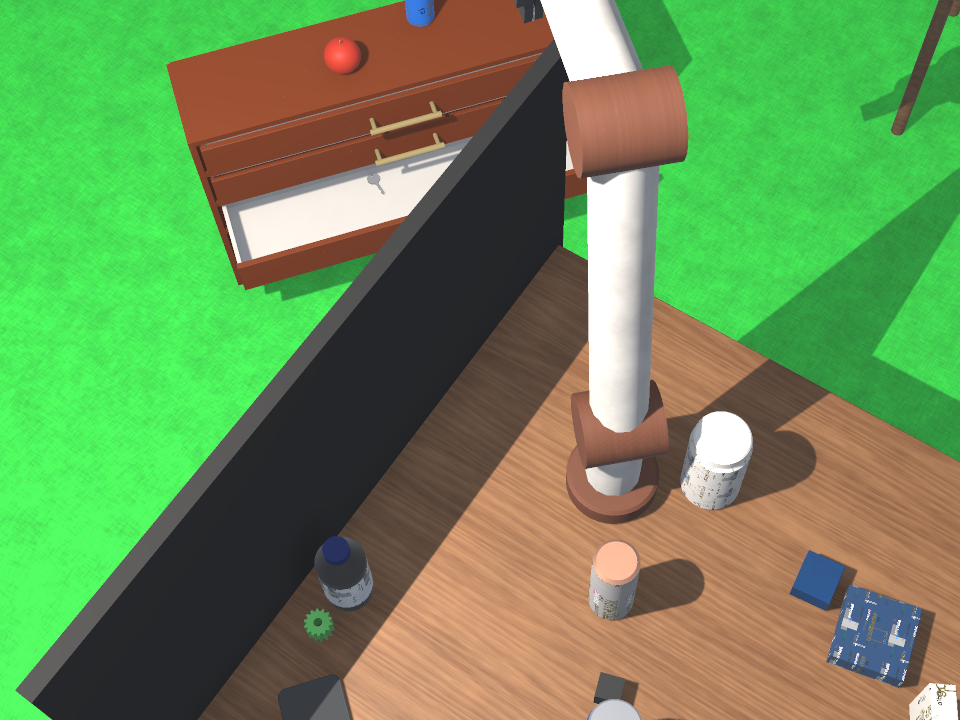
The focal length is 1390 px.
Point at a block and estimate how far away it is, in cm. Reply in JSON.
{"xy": [817, 580], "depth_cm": 161.3}
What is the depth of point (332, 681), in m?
1.595
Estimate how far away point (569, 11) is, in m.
1.273
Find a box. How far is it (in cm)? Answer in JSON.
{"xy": [874, 636], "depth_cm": 157.8}
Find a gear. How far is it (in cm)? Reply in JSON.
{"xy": [321, 629], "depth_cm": 160.9}
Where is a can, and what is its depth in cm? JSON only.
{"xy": [613, 579], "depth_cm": 151.1}
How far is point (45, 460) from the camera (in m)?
2.751
